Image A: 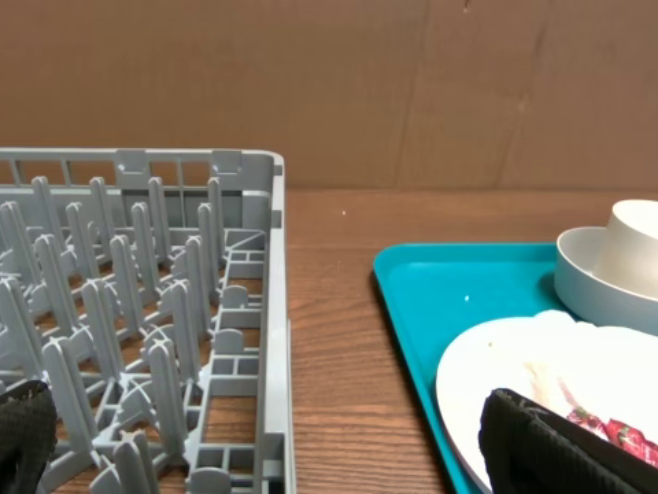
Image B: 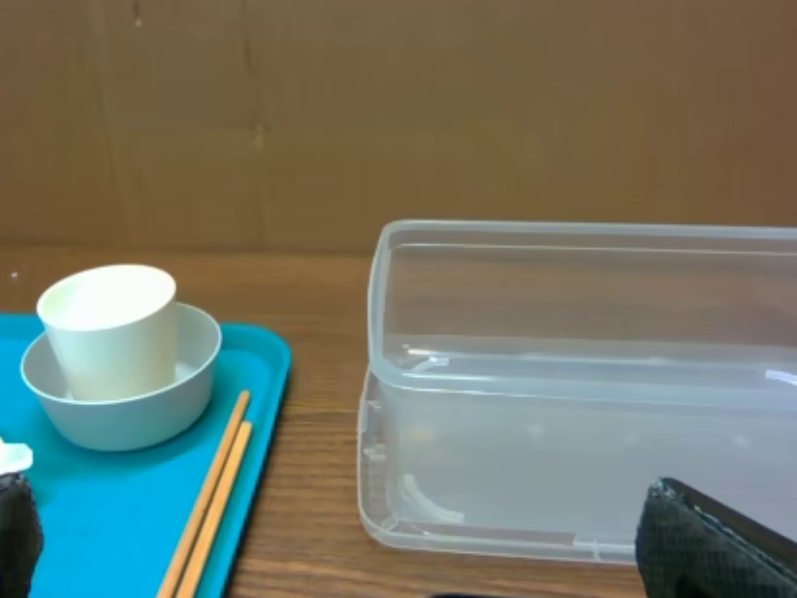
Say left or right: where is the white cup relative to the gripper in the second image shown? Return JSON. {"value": "left"}
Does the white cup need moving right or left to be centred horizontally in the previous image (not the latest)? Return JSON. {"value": "left"}
